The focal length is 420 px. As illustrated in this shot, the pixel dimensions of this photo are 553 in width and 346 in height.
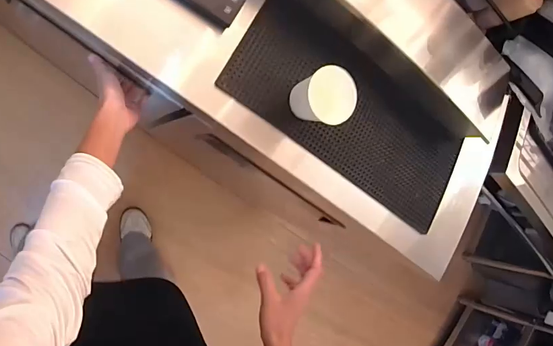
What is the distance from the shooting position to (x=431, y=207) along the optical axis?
682 mm

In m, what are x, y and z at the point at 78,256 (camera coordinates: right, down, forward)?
(-0.171, 0.081, 0.338)

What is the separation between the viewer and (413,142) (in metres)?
0.666

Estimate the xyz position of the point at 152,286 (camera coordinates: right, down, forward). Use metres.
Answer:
(-0.233, 0.231, 0.781)

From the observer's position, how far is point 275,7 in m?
0.553

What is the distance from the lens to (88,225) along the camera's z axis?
0.369m

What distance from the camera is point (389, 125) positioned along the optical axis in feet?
2.121

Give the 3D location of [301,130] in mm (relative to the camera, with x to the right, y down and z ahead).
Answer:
(34, -57, 576)

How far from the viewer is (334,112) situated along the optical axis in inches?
20.06

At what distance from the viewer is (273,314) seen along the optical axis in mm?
544

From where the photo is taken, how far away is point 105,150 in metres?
0.461

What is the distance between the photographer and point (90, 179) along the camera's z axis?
0.402 m
